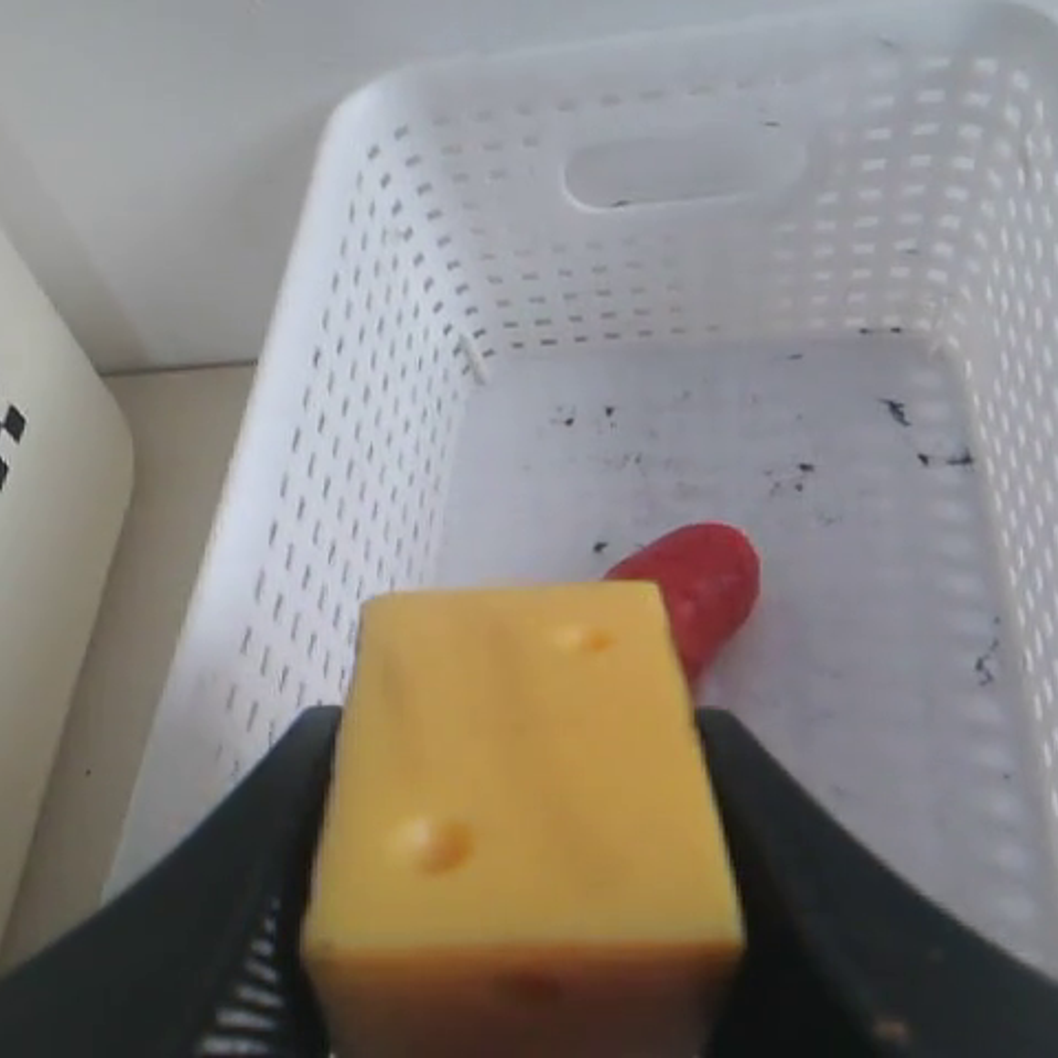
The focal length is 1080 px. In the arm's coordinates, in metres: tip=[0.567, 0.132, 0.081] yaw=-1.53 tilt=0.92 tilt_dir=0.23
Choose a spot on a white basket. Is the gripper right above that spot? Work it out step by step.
White basket: pixel (796, 281)
Going straight down, the gripper lands at: (525, 791)
Error right in the image ≈ 0.048 m
Error up in the image ≈ 0.148 m
Image right, in the arm's axes = (cos(yaw), sin(yaw)) = (cos(-1.53), sin(-1.53)) = (0.041, -0.999)
Image up, in the arm's axes = (-sin(yaw), cos(yaw)) = (0.999, 0.041)
Move = error right × image right + error up × image up = 0.048 × (0.041, -0.999) + 0.148 × (0.999, 0.041) = (0.150, -0.042) m
New position = tip + move = (0.567, 0.132) + (0.150, -0.042) = (0.717, 0.090) m
Distance to move = √(0.150² + (-0.042)²) = 0.156 m
Lined up (within 0.02 m)? 0.156 ≥ 0.02, so no
